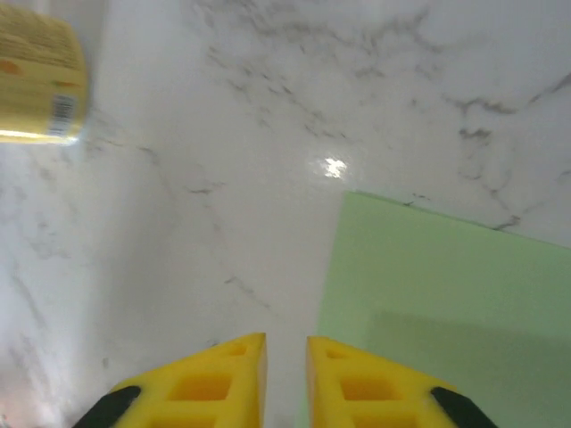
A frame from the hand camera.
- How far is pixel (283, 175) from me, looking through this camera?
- Approx. 123 mm.
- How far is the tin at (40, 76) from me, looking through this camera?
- Approx. 178 mm.
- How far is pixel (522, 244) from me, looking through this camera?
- Approx. 82 mm.
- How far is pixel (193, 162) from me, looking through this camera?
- Approx. 151 mm.
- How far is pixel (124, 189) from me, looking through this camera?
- Approx. 189 mm.
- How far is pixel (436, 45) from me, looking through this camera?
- Approx. 88 mm.
